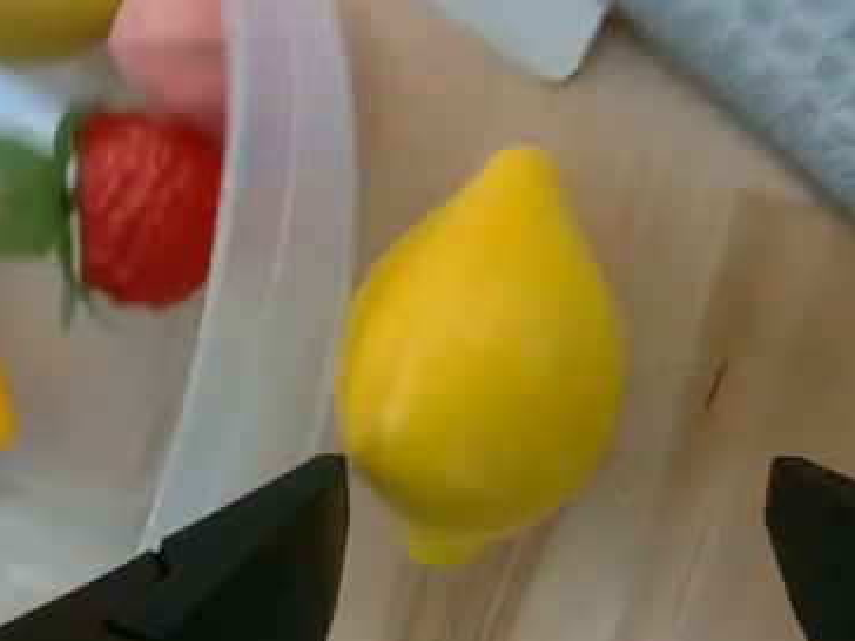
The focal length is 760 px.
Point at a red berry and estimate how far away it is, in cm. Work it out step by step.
Position in the image: (146, 158)
Edge pixels: (149, 118), (149, 306)
Size in pixels = 306 - 118 = 188 px
True size ≈ 2.9 cm
Depth = focal length × true size / size in pixels = 760 × 2.9 / 188 = 11.7 cm
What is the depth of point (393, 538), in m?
0.150
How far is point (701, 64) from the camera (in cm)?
12.2
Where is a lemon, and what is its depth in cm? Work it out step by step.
Position in the image: (480, 372)
Edge pixels: (410, 233), (555, 505)
Size in pixels = √((555 - 410)² + (505 - 233)²) = 308 px
True size ≈ 4.5 cm
Depth = focal length × true size / size in pixels = 760 × 4.5 / 308 = 11.1 cm
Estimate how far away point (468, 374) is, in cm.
10.2
